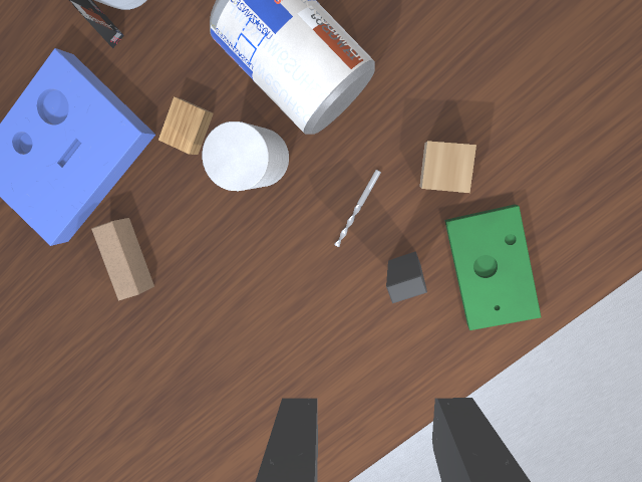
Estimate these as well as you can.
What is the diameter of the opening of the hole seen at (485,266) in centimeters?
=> 1.9
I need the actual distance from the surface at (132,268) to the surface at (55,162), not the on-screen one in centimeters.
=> 11.4
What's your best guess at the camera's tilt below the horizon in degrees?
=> 78
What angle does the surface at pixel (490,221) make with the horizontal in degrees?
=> 0
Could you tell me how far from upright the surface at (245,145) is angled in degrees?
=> 90
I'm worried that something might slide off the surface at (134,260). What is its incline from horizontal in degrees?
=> 90
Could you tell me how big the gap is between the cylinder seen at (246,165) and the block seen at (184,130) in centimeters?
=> 2.8
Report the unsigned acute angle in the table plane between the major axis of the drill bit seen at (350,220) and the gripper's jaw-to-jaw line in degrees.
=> 61
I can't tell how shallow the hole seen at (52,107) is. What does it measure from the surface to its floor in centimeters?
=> 0.8
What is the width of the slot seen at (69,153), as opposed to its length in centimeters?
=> 0.7
